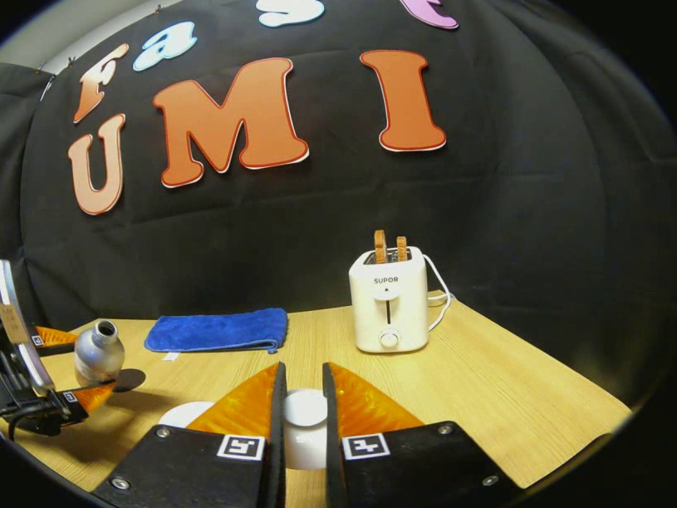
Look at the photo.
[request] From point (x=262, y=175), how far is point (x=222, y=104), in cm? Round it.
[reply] 21 centimetres.
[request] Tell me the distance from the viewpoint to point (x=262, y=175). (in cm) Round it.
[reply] 49 centimetres.
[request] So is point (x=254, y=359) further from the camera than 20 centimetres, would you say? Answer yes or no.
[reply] Yes.
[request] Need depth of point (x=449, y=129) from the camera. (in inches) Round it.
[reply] 18 inches.
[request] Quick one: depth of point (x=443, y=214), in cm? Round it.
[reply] 52 centimetres.
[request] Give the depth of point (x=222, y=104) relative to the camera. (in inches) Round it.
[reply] 17 inches.
